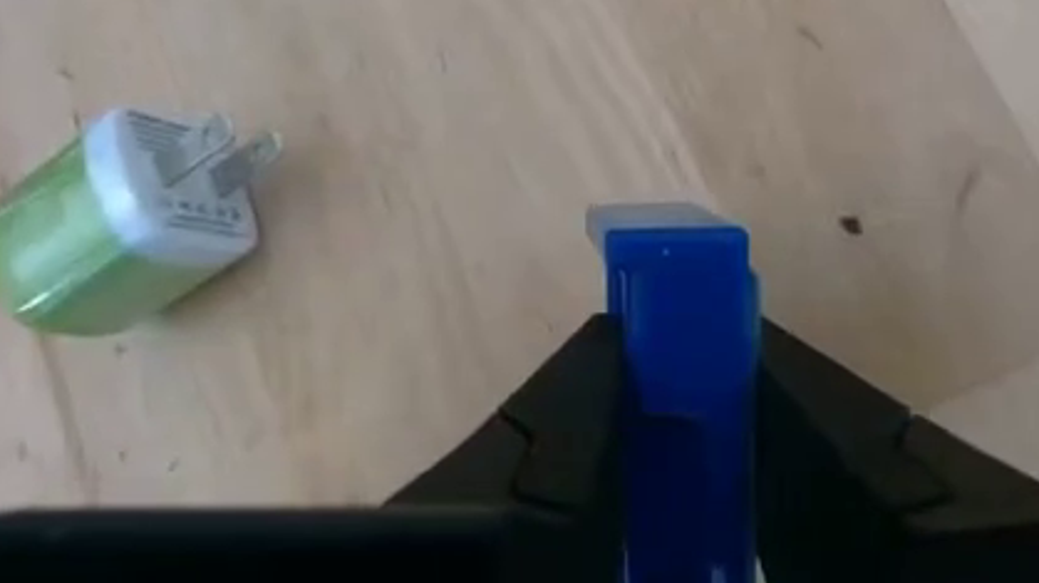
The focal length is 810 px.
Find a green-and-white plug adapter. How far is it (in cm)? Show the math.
Position in the image: (115, 224)
Opposite edges: (81, 133), (185, 293)
Span in pixels = √((185 - 81)² + (293 - 133)²) = 191 px
Actual span ≈ 3.3 cm
Depth = focal length · actual span / span in pixels = 810 · 3.3 / 191 = 14.0 cm
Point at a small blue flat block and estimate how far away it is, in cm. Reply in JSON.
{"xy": [673, 375], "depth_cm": 9.3}
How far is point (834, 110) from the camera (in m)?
0.14
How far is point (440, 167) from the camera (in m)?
0.15
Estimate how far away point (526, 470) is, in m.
0.06
